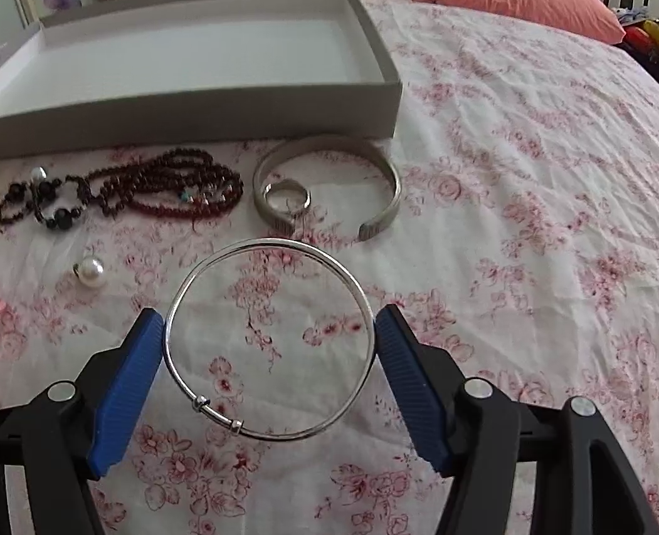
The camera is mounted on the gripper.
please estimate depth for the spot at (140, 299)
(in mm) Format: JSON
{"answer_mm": 141}
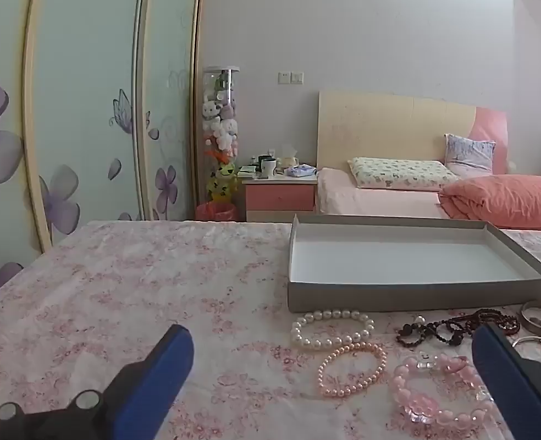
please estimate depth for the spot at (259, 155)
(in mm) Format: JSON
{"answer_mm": 2452}
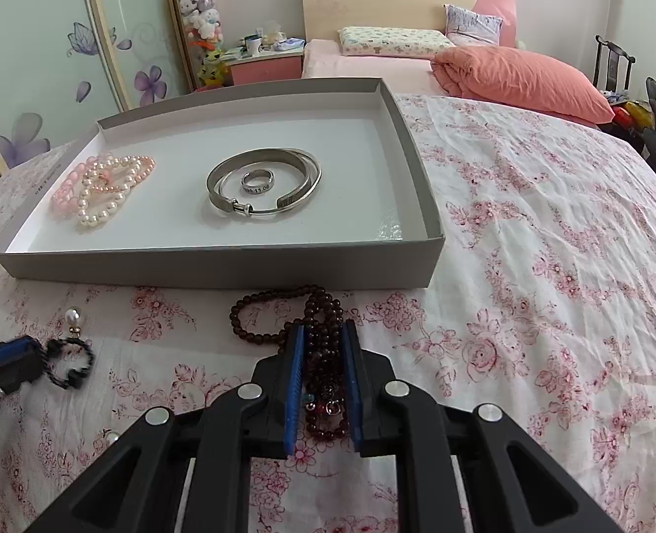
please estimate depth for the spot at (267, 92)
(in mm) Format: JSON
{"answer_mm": 255}
